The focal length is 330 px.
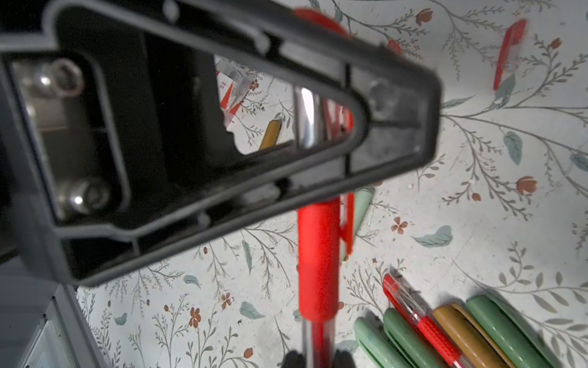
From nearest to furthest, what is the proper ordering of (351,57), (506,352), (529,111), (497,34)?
(351,57)
(506,352)
(529,111)
(497,34)

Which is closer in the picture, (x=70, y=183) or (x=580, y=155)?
(x=70, y=183)

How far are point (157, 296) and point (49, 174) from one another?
14.74 inches

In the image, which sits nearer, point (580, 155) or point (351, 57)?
point (351, 57)

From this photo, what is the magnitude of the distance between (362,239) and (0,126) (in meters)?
0.231

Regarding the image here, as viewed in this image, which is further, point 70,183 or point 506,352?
point 506,352

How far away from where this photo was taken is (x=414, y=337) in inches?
8.33

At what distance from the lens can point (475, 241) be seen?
0.213 meters

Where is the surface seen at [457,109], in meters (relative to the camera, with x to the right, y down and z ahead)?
(0.126, -0.053, 0.244)

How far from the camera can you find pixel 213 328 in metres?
0.336

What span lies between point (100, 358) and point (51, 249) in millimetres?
454

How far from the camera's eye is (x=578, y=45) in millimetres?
206

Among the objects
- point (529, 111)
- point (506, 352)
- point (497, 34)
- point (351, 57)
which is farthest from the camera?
point (497, 34)

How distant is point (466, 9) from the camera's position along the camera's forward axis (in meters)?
0.263

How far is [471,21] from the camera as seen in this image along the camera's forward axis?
0.842ft

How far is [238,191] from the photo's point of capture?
0.224 ft

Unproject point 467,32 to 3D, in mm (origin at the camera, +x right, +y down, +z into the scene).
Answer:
(140, -114, 256)

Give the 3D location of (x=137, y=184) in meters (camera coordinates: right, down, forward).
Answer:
(-0.033, 0.000, 0.075)

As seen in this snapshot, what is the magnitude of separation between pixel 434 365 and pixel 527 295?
7.0cm

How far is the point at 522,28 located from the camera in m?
0.226

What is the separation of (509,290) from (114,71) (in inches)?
8.90

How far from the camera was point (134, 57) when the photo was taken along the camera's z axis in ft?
0.233

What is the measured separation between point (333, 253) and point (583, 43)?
0.793 feet
